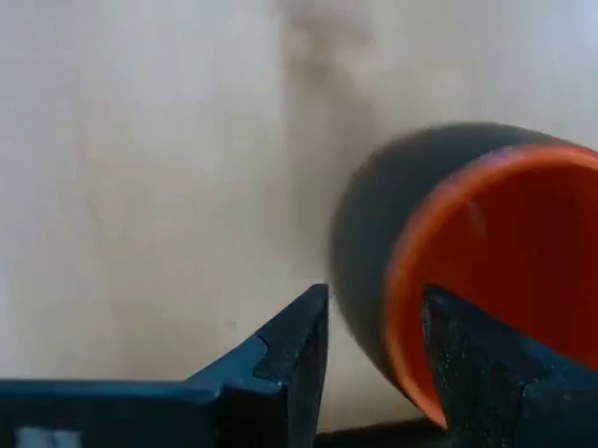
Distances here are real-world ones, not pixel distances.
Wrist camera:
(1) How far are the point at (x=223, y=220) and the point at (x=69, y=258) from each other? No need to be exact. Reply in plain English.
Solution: Looks like 74 mm.
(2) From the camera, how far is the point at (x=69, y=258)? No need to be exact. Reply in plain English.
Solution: The point at (x=69, y=258) sits about 201 mm away.
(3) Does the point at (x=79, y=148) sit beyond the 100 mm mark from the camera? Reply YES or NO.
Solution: YES
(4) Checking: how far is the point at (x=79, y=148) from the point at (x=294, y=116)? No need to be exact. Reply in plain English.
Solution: Estimated: 100 mm.
